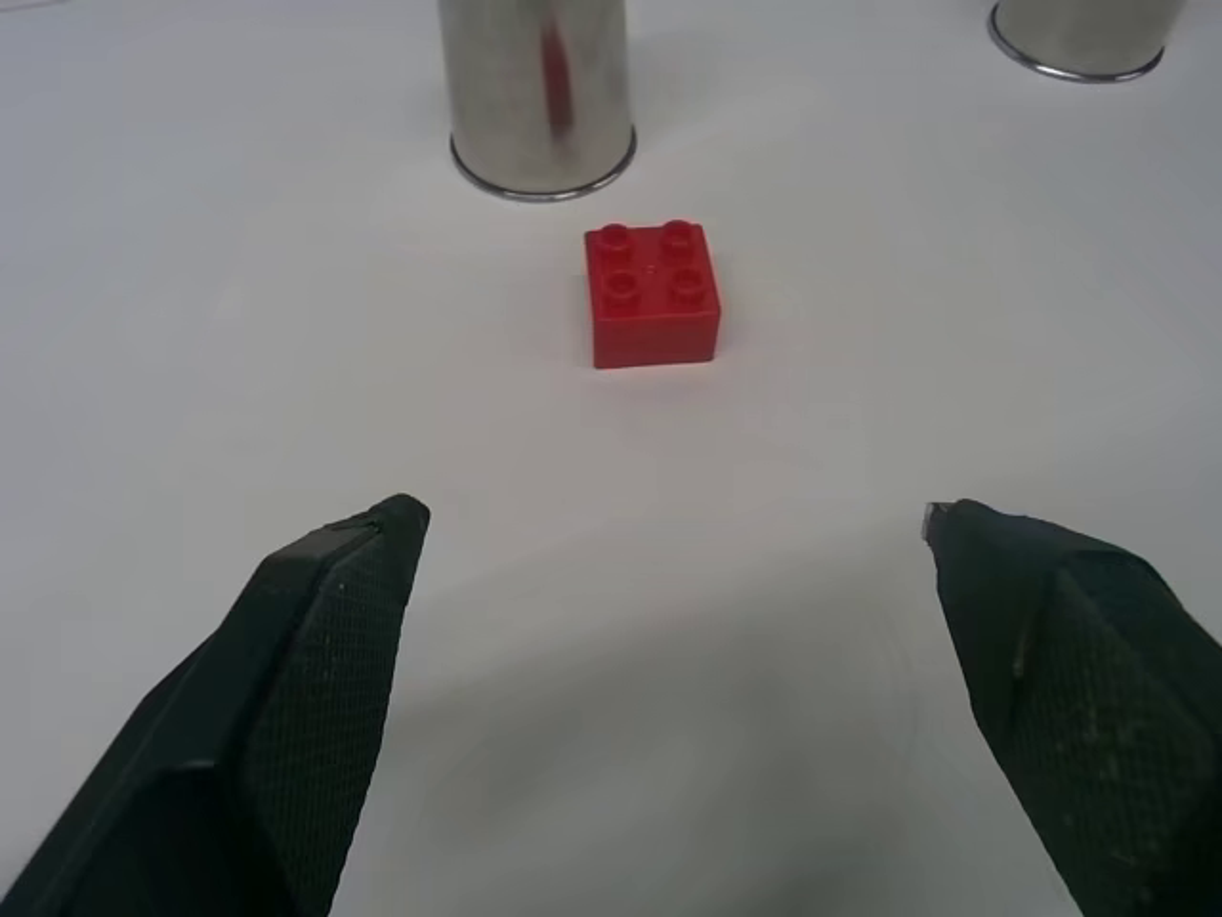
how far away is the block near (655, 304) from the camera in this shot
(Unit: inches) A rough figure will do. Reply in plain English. The camera sees the block near (655, 304) at a depth of 7 in.
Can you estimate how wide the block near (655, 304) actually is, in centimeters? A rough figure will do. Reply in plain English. Width-wise, the block near (655, 304) comes in at 3 cm.
